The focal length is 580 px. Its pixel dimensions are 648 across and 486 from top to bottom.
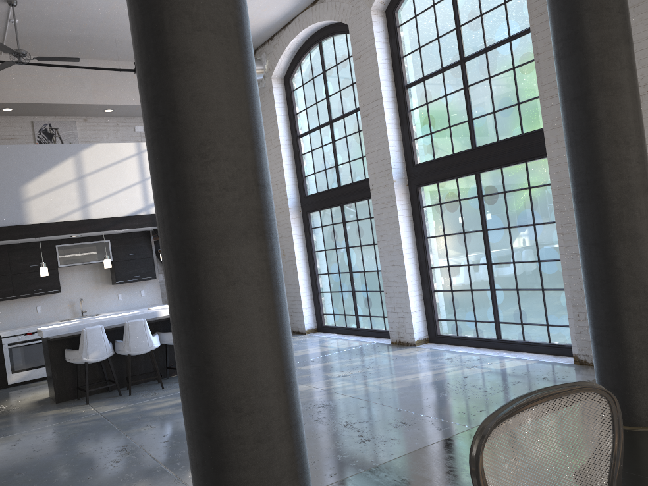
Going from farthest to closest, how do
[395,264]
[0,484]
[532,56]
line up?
[395,264], [532,56], [0,484]

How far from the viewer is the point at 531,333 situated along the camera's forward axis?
6.85 meters

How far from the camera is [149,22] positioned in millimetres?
2420

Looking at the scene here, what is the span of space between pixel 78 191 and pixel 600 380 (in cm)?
714

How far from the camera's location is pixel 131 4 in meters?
2.49

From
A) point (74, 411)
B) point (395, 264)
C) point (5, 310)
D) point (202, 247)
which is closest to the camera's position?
point (202, 247)

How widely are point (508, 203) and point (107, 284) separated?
7334mm

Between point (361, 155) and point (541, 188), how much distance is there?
3.36 meters

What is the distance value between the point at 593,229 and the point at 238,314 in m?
2.91

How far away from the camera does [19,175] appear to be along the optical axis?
315 inches

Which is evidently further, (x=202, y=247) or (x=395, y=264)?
(x=395, y=264)

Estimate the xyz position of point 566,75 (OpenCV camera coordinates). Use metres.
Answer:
(1.75, -1.21, 4.23)

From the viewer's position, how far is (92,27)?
9.18 meters

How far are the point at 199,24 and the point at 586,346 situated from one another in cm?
511

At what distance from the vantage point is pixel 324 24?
939 cm

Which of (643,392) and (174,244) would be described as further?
(643,392)

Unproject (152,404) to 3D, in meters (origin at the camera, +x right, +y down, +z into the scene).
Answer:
(-1.99, 1.87, 6.73)

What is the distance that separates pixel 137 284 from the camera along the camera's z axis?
11.0m

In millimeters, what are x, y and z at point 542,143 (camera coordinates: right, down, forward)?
(2379, -1079, 6388)

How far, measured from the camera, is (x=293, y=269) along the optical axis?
10810 mm

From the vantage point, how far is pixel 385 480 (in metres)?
3.75

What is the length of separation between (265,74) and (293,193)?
2.26 metres

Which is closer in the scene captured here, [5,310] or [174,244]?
[174,244]
